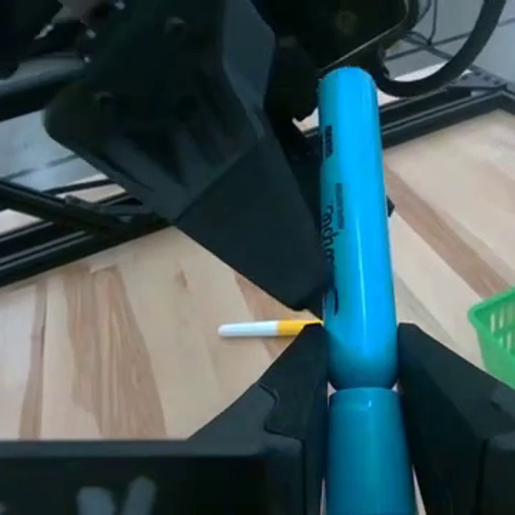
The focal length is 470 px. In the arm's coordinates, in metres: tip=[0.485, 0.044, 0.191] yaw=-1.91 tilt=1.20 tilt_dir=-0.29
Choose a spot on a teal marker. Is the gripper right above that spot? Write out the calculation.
Teal marker: at (349, 258)
Where the gripper would land: (360, 338)
Offset right in the picture ≈ -0.001 m
Offset up in the picture ≈ 0.009 m
Picture right, in the arm's axes = (cos(yaw), sin(yaw)) = (cos(-1.91), sin(-1.91)) = (-0.333, -0.943)
Picture up, in the arm's axes = (-sin(yaw), cos(yaw)) = (0.943, -0.333)
Move = offset right × picture right + offset up × picture up = -0.001 × (-0.333, -0.943) + 0.009 × (0.943, -0.333) = (0.009, -0.002) m
Goal = tip + move = (0.485, 0.044) + (0.009, -0.002) = (0.494, 0.042) m
Length of the move = √(0.009² + (-0.002)²) = 0.009 m
Lined up (within 0.02 m)? 0.009 < 0.02, so yes
